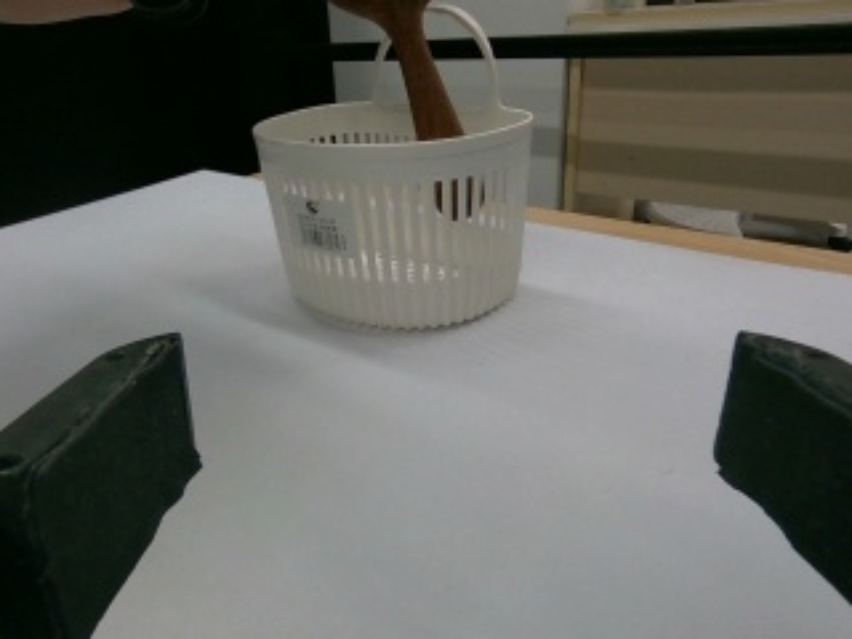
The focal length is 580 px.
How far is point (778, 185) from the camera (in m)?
1.238
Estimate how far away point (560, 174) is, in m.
1.484
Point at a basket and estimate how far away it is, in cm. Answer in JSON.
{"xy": [398, 209], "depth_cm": 27.7}
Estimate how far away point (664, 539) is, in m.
0.183
